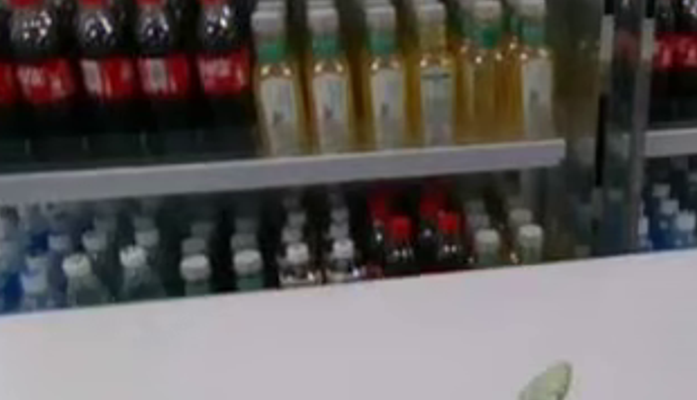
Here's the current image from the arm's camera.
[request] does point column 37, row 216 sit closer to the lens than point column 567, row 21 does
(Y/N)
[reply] N
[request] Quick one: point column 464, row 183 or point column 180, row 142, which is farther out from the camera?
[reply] point column 464, row 183
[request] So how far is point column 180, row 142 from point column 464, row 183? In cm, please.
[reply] 47.2
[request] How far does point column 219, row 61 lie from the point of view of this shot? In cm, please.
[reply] 101.7
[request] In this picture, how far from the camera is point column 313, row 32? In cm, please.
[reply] 101.9
